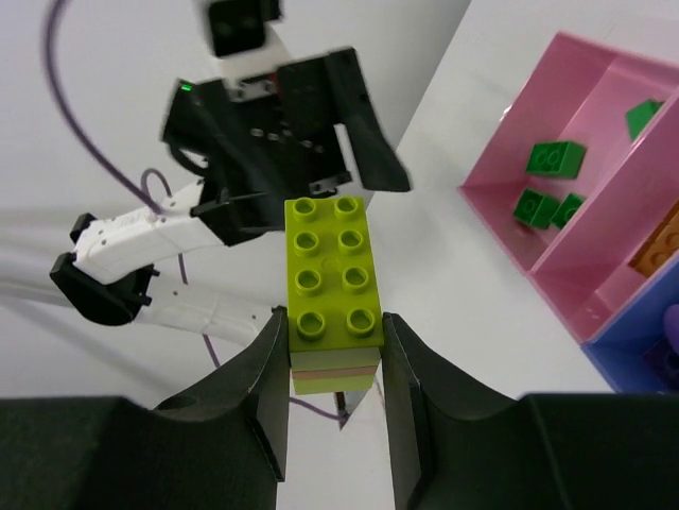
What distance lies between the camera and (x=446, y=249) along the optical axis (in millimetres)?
567

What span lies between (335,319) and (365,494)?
54.5cm

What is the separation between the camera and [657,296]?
24.5 cm

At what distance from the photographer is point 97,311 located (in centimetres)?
51.5

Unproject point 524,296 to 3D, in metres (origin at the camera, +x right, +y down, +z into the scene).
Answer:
(0.178, 0.037, 0.418)

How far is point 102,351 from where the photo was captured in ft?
3.673

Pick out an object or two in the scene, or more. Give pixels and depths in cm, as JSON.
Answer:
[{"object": "wide pink bin", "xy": [522, 112], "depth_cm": 40.0}]

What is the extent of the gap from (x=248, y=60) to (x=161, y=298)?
374mm

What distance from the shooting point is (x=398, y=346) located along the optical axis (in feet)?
0.362

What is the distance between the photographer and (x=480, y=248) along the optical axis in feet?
1.642

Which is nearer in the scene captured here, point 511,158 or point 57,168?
point 511,158

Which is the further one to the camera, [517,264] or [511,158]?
[511,158]

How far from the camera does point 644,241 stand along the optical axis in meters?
0.314

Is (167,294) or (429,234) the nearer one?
(167,294)

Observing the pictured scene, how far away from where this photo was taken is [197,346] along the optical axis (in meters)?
1.156

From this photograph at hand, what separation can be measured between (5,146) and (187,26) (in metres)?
0.427

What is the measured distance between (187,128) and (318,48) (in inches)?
19.97

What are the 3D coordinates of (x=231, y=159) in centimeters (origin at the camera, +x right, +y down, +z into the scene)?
(-7.9, -6.9, 28.5)
